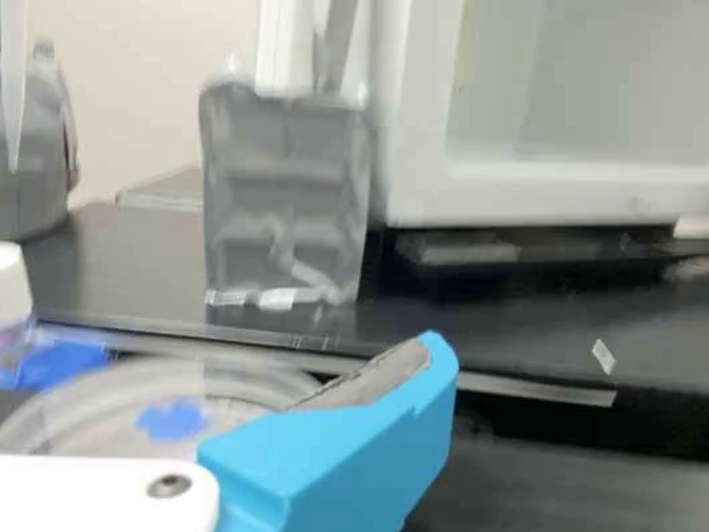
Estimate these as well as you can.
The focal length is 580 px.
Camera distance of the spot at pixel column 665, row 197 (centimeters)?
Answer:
Around 44.4 centimeters.
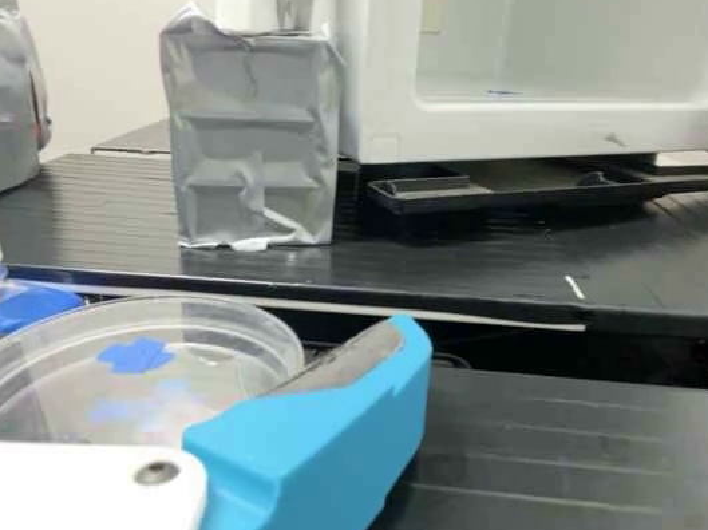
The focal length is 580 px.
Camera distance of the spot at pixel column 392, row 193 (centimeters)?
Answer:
Around 33.8 centimeters.
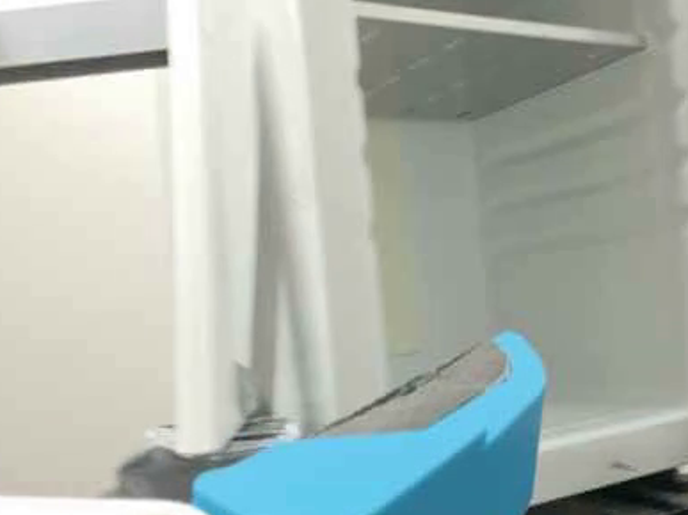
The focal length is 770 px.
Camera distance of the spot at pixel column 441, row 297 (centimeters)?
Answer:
Around 79.1 centimeters.
